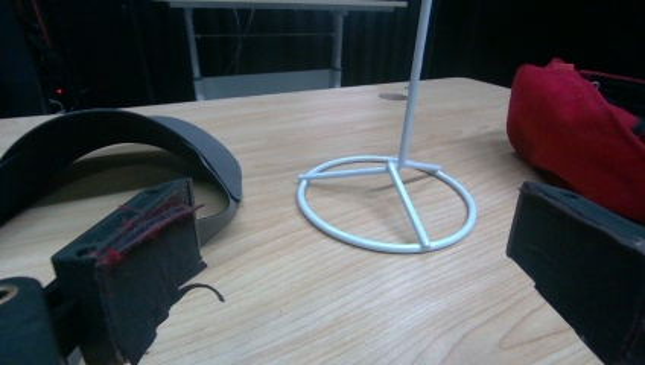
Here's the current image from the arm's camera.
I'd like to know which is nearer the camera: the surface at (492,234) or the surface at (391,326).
Should be the surface at (391,326).

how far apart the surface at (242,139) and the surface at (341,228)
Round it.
The distance is about 19 centimetres.

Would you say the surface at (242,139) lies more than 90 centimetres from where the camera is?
No.

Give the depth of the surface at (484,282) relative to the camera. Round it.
The depth is 19 centimetres.

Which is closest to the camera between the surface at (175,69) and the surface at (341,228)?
Looks like the surface at (341,228).

